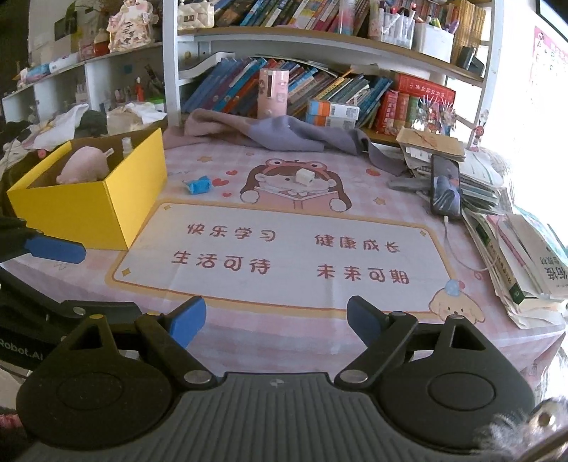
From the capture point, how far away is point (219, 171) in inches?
21.48

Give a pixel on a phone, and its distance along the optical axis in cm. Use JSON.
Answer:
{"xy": [446, 188], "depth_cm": 47.4}

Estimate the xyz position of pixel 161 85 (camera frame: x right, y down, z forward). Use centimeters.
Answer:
(-43.7, -57.9, 82.2)

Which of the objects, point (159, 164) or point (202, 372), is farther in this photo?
point (159, 164)

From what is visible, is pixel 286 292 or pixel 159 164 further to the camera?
pixel 159 164

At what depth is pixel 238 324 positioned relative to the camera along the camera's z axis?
278mm

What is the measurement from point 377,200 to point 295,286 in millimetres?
284

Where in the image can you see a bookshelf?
(320, 46)

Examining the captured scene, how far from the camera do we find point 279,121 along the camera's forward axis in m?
0.630

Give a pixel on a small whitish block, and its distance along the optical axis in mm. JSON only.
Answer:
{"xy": [305, 177], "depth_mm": 509}

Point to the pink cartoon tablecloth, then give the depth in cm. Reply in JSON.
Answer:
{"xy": [284, 256], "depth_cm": 36.4}

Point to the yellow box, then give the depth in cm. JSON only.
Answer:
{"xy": [117, 210], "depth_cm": 31.0}

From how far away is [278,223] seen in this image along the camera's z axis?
42.1cm

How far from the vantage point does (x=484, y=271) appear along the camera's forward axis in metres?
0.353

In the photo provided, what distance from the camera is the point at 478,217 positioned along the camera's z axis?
0.417 m

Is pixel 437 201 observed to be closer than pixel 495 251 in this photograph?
No

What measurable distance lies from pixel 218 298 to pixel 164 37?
725 millimetres

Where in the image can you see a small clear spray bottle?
(127, 146)

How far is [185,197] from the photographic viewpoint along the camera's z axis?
466 millimetres

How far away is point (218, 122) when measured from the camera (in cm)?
64.8

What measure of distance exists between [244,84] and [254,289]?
658 millimetres

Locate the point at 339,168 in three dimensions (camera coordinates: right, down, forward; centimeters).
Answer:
(15.0, -16.2, 59.9)

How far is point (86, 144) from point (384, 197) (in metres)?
0.639
